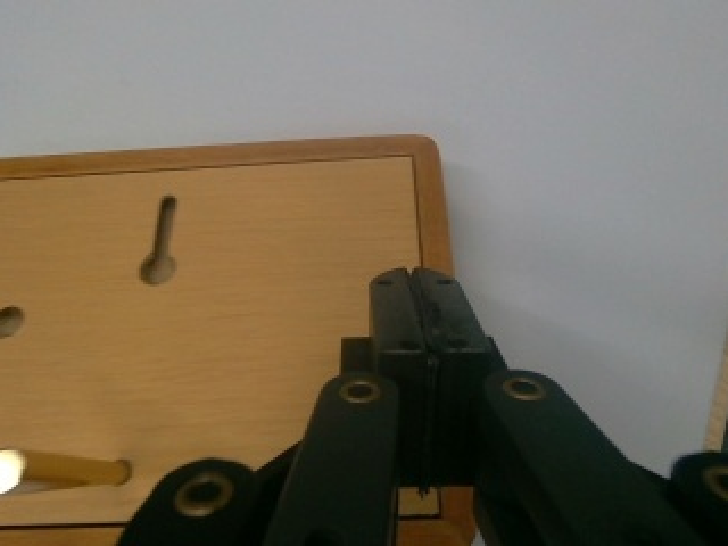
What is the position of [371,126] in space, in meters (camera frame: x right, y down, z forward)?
(0.003, -0.057, 0.193)

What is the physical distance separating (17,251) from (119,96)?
0.283 ft

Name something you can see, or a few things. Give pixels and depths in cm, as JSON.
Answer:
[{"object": "brass peg", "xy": [46, 472], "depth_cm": 10.3}]

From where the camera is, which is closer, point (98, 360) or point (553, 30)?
point (98, 360)

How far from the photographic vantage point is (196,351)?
0.443 feet

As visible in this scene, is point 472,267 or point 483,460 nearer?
point 483,460

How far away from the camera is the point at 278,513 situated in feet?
0.16

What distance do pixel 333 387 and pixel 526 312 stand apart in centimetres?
10.4

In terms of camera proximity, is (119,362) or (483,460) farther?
(119,362)

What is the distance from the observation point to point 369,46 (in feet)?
0.69

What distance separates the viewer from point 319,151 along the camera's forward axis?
159 mm

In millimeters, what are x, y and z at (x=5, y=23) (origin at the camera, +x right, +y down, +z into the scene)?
(-166, -116, 228)

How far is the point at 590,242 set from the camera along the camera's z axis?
0.550 feet

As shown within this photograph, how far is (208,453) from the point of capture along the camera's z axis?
4.88 inches

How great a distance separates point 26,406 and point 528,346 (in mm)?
145

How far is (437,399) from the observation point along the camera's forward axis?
7.7 centimetres

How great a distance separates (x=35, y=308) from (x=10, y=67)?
138 millimetres

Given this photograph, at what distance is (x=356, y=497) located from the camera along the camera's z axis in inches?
2.03
